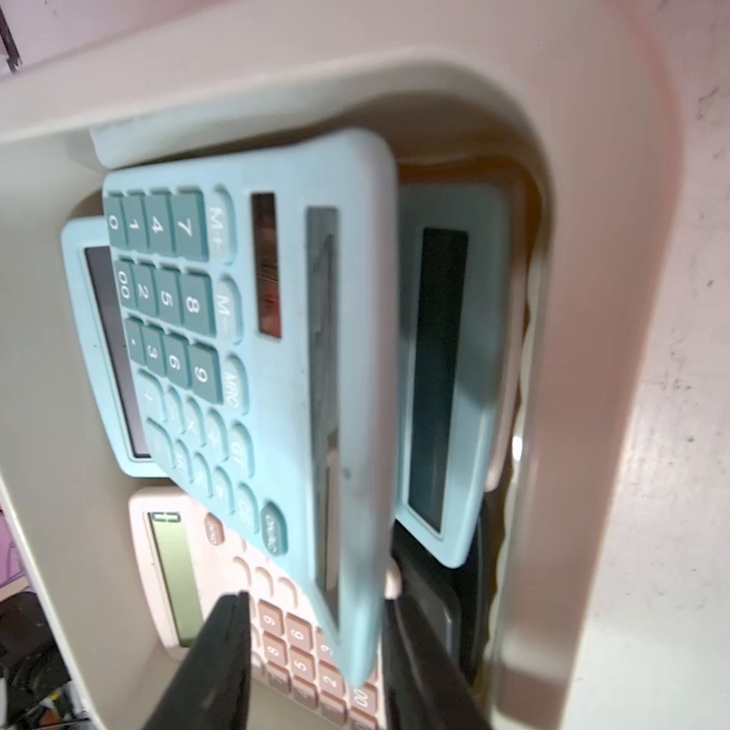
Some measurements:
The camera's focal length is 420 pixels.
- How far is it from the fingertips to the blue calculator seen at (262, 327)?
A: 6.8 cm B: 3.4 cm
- A
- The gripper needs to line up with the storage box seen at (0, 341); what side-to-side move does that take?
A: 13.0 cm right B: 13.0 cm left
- B
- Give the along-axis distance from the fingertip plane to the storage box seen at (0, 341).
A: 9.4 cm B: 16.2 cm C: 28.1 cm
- A
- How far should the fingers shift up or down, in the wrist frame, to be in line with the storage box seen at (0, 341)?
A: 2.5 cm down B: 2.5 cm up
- B
